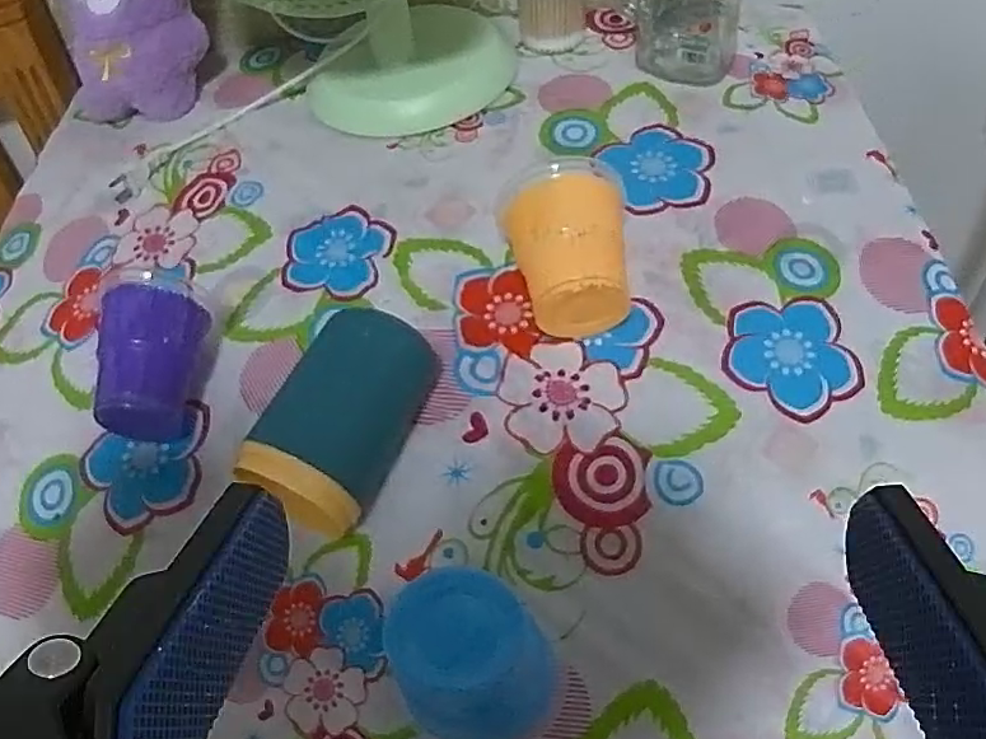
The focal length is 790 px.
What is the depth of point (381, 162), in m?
0.562
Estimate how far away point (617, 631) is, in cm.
33.4
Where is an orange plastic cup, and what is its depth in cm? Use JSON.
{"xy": [560, 219], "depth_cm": 42.5}
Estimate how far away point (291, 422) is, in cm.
34.9
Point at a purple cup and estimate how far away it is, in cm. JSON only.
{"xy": [150, 322], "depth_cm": 39.0}
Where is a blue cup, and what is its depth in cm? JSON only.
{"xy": [468, 655], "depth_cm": 25.5}
